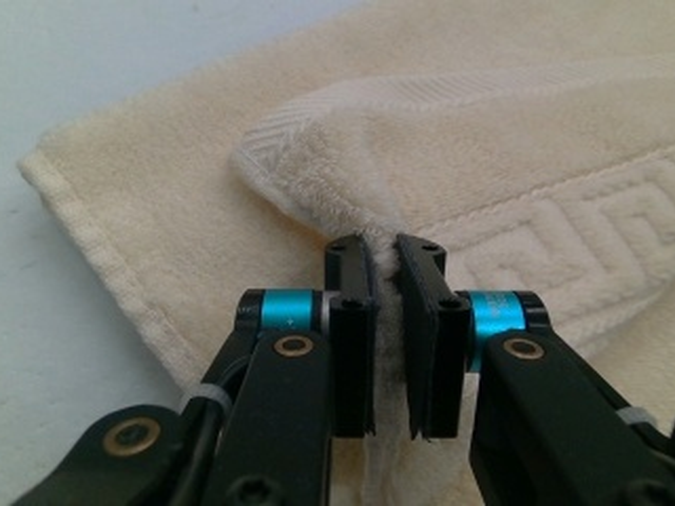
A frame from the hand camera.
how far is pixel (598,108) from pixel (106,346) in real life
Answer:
Approx. 7.5 inches.
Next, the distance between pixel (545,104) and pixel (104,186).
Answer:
Approx. 6.2 inches.
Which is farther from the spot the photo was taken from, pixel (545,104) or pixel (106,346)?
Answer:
Pixel (545,104).
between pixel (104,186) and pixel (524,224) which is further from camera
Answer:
Pixel (524,224).
